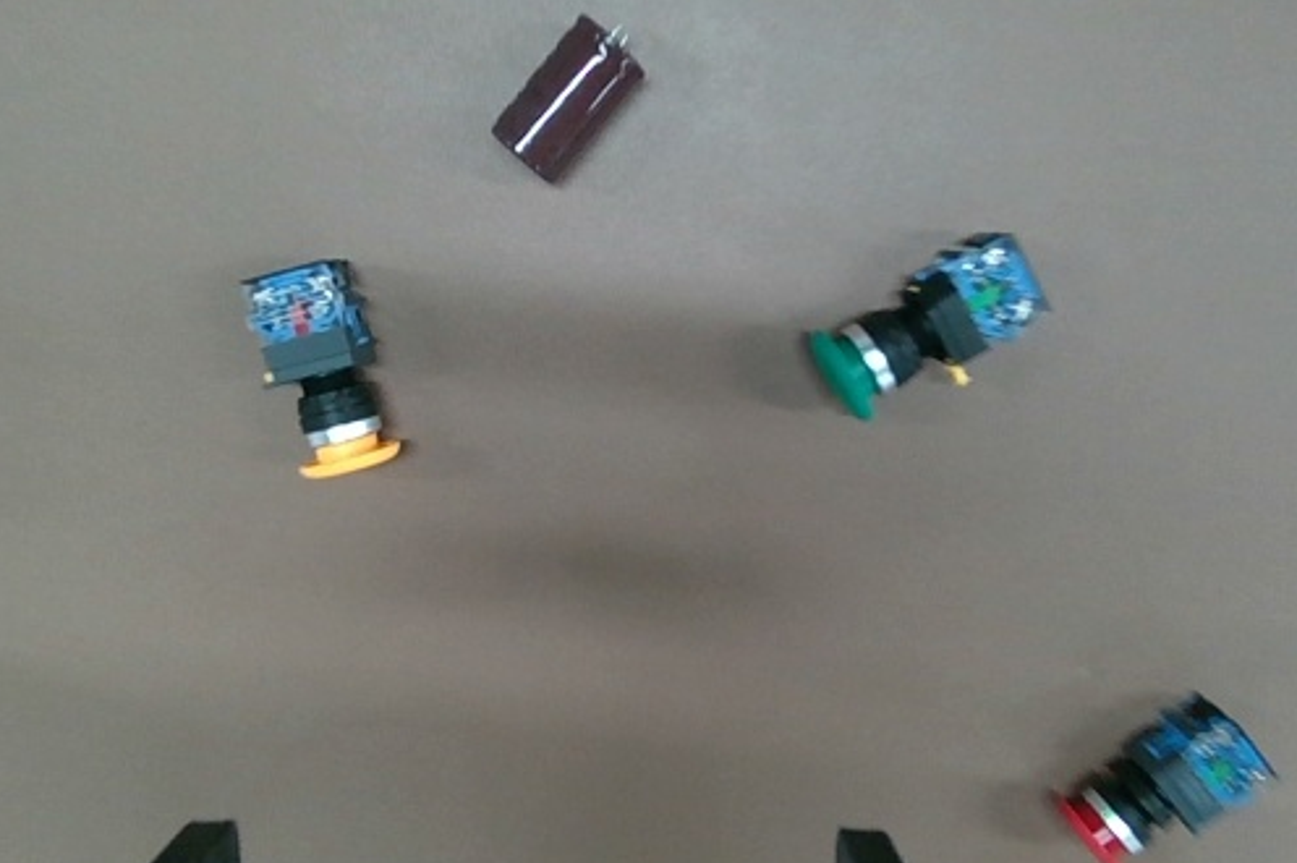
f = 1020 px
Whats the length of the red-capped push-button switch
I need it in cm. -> 7.7 centimeters.
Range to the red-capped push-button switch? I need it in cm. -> 40.7 centimeters.
